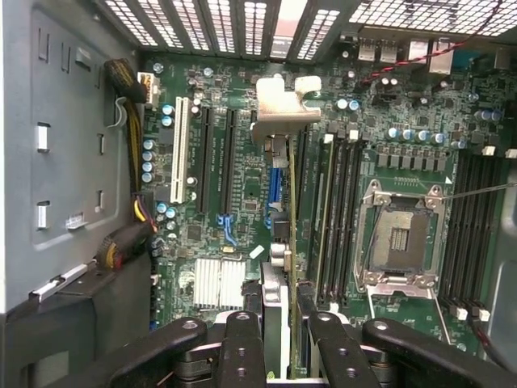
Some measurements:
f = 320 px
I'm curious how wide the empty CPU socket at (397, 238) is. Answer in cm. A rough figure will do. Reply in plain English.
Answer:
The real width of the empty CPU socket at (397, 238) is roughly 8 cm.
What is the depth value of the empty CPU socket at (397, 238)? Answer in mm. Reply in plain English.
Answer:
The empty CPU socket at (397, 238) has a depth from the camera of 283 mm.
